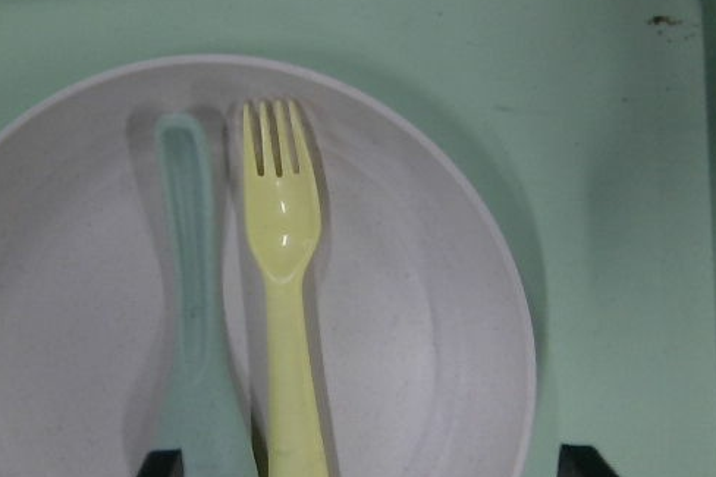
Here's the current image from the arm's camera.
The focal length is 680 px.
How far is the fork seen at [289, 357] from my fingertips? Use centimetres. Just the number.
6.9
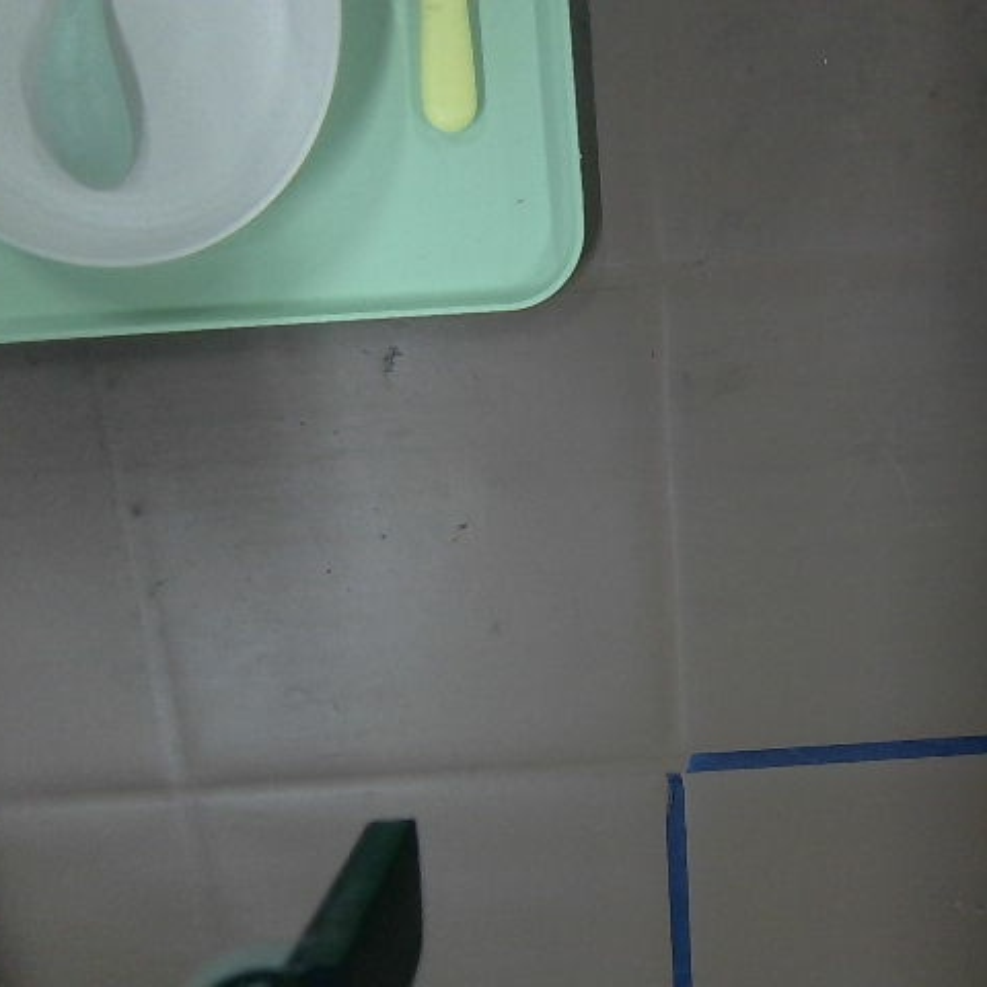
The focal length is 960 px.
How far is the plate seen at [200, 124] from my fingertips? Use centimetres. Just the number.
36.7
